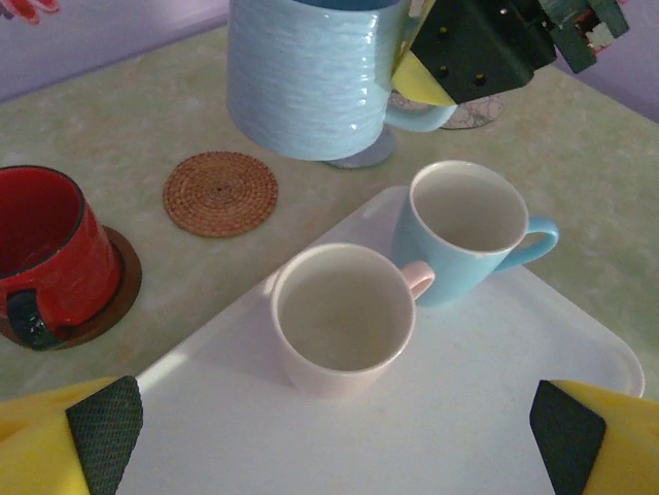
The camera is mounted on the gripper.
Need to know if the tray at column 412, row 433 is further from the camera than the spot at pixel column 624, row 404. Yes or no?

yes

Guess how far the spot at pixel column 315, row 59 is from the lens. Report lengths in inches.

roughly 7 inches

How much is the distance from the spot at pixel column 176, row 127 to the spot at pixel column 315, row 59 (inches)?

roughly 12 inches

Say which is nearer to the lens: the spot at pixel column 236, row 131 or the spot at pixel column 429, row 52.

the spot at pixel column 429, row 52

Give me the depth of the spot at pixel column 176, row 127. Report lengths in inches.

roughly 17 inches

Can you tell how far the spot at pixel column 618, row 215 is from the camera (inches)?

roughly 17 inches

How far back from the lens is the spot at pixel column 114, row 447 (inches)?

roughly 4 inches

